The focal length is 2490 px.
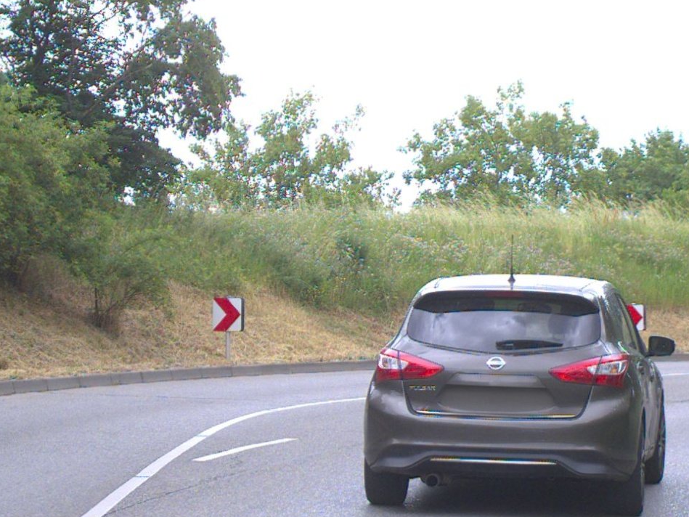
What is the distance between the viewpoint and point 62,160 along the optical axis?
36747 millimetres

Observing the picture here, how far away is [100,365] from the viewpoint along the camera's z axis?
104 ft

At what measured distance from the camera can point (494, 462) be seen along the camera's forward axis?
14781 millimetres

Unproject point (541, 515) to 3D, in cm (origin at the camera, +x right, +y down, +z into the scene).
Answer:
(125, 162, 1571)

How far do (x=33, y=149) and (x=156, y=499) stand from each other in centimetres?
1920

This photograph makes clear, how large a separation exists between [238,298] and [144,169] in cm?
882

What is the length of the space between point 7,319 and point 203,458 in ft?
51.0

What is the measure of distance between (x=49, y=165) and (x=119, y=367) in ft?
15.6

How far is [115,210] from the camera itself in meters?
40.7

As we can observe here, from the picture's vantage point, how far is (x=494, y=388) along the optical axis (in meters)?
14.9

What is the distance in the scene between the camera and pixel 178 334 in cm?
3818

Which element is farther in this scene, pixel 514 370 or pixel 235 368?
pixel 235 368

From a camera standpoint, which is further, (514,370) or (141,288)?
(141,288)

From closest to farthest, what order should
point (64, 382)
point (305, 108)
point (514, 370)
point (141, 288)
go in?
1. point (514, 370)
2. point (64, 382)
3. point (141, 288)
4. point (305, 108)

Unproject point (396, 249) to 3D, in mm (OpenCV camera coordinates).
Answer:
(1012, -180, 48033)

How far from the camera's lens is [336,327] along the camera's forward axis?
1707 inches

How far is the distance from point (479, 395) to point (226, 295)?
2712cm

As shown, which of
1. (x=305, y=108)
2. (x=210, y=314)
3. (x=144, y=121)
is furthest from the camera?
(x=305, y=108)

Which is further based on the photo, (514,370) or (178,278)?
(178,278)

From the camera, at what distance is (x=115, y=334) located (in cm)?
3649

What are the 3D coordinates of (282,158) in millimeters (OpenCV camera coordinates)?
(-1805, -2918, 73051)

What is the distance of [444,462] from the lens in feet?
48.7

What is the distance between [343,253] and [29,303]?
11895 mm
